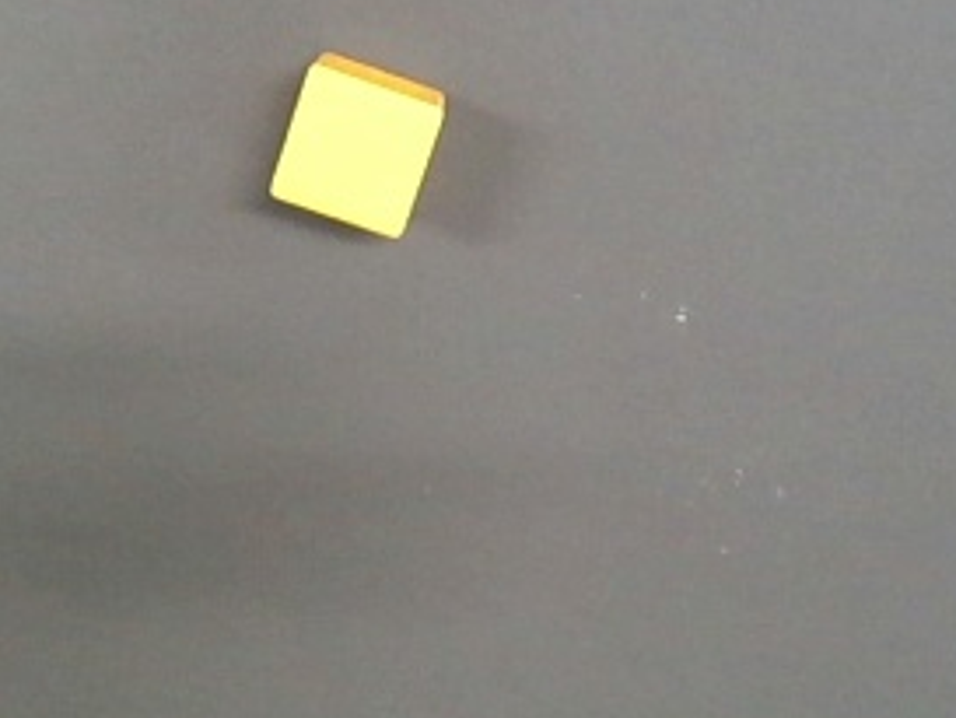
Find the depth of the small yellow cube block at x=365, y=124. Use inches.
18.9
What's the grasp width for the small yellow cube block at x=365, y=124? Use inches.
2.0
